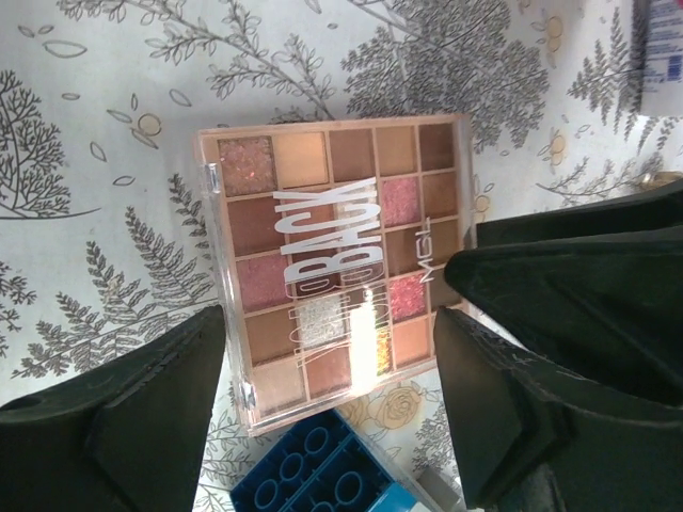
Operator: How far does the spot at pixel x=330, y=64 lie from the point of view of this shot?
(A) 38.9 cm
(B) 4.1 cm
(C) 8.7 cm
(D) 18.4 cm
Robot: D
Operator: Hey, which is nearer the camera, the spot at pixel x=519, y=452 or the spot at pixel x=6, y=320?
(A) the spot at pixel x=519, y=452
(B) the spot at pixel x=6, y=320
Robot: A
Operator: Check if the spot at pixel x=441, y=217 is closer to camera than the spot at pixel x=201, y=364.
(A) Yes
(B) No
Robot: B
Operator: how far is the spot at pixel x=519, y=452 from the spot at pixel x=201, y=364 in real life
(A) 13.4 cm
(B) 3.9 cm
(C) 7.2 cm
Robot: C
Operator: What's the depth to the spot at pixel x=137, y=298?
(A) 17.3 cm
(B) 8.8 cm
(C) 4.5 cm
Robot: A
